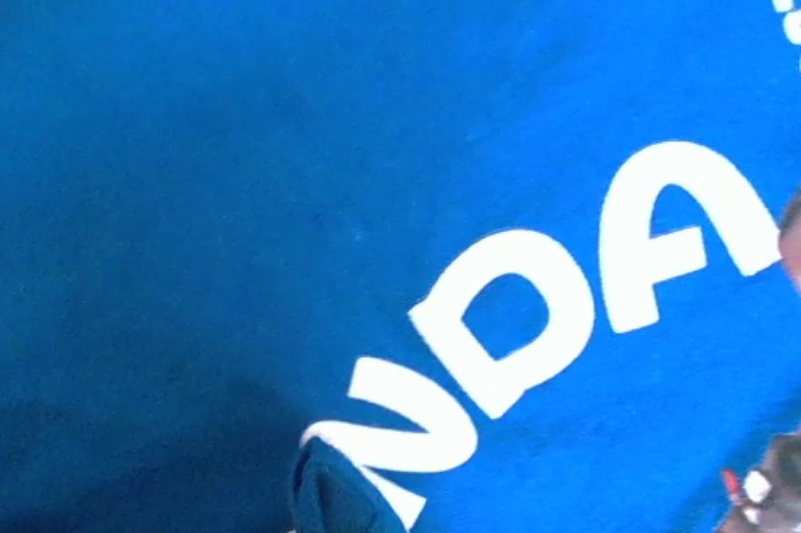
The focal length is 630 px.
From this photo, how wide is the white lettering located at (529, 253)?

2.8 cm

Estimate the camera's range to the blue cloth located at (118, 216).

11.2 cm

